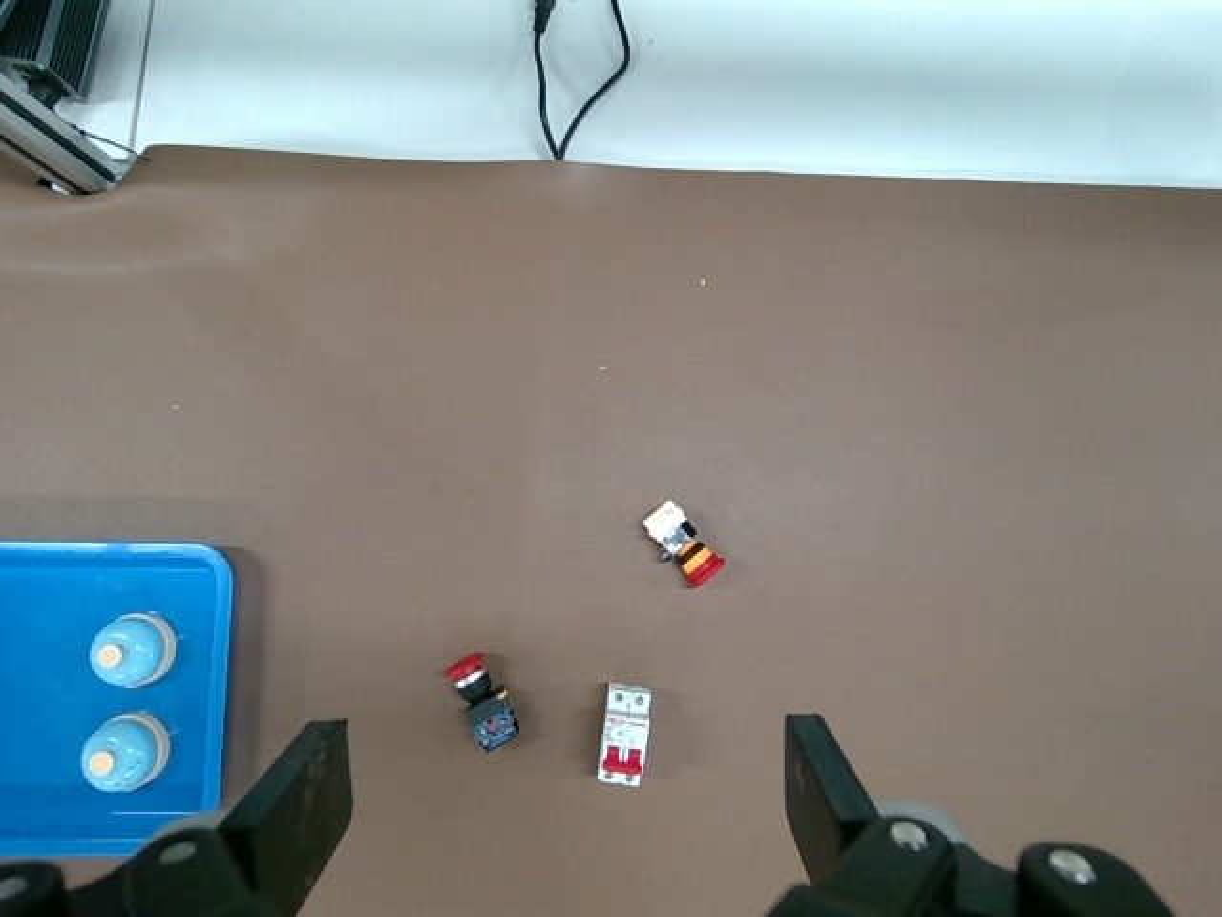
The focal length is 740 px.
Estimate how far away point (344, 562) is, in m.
0.68
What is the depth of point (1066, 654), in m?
0.67
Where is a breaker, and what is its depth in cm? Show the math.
Location: (625, 734)
Endpoints: (619, 783), (631, 686)
Span in pixels = √((631 - 619)² + (783 - 686)²) = 98 px
True span ≈ 7.6 cm
Depth = focal length × true span / span in pixels = 740 × 7.6 / 98 = 57.4 cm
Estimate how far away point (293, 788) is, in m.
0.12
